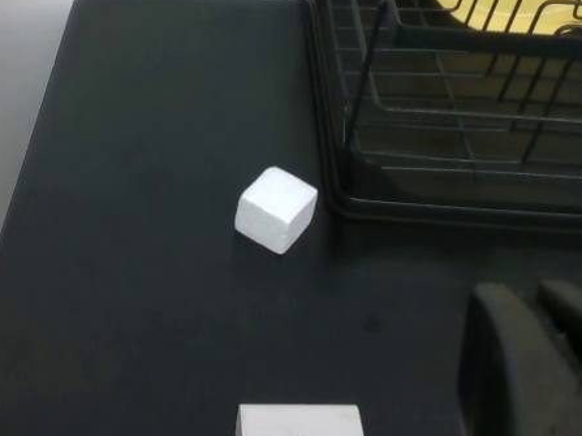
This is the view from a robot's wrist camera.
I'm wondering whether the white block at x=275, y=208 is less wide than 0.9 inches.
No

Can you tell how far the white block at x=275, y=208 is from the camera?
44.2 centimeters

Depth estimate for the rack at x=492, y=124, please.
55.8 centimeters

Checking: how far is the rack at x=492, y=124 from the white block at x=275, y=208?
20.5 centimeters

